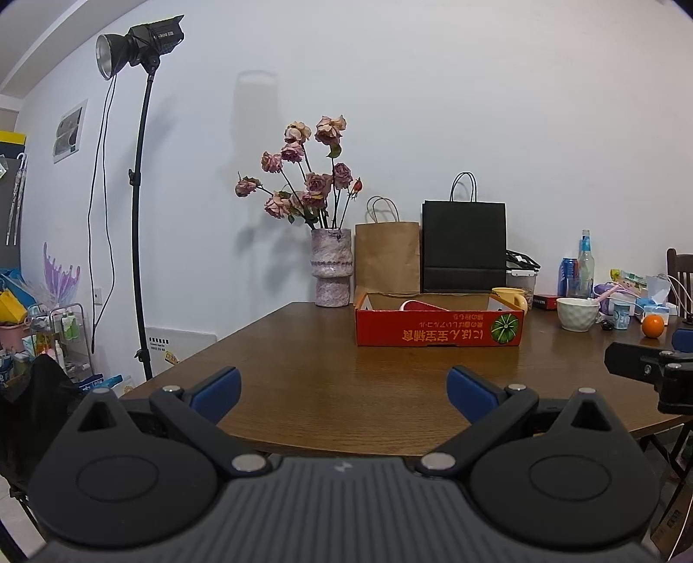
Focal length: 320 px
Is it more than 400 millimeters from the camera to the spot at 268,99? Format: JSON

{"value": true}

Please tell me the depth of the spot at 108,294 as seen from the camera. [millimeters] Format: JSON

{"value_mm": 1313}

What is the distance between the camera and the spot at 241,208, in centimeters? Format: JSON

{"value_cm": 112.1}

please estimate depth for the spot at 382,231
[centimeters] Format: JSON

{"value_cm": 99.0}

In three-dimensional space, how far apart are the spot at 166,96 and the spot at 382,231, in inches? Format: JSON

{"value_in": 46.3}

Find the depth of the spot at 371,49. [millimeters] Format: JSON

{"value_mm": 948}

